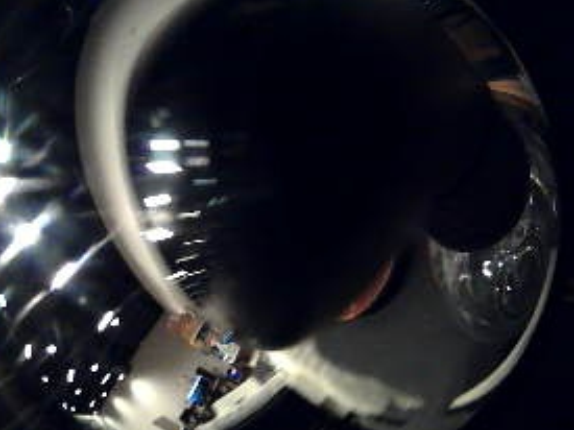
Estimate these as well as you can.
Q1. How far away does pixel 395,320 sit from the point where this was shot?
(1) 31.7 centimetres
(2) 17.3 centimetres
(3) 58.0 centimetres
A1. (2) 17.3 centimetres

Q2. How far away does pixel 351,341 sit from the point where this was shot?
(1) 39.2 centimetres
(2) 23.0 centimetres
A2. (2) 23.0 centimetres

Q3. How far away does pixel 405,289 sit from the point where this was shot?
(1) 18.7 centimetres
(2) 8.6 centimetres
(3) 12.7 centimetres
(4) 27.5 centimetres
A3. (1) 18.7 centimetres

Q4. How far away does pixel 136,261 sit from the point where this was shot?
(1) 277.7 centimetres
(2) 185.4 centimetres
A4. (2) 185.4 centimetres

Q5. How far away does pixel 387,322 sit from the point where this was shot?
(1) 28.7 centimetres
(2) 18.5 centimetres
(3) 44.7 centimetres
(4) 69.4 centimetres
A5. (2) 18.5 centimetres

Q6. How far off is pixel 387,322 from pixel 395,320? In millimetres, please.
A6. 17 millimetres

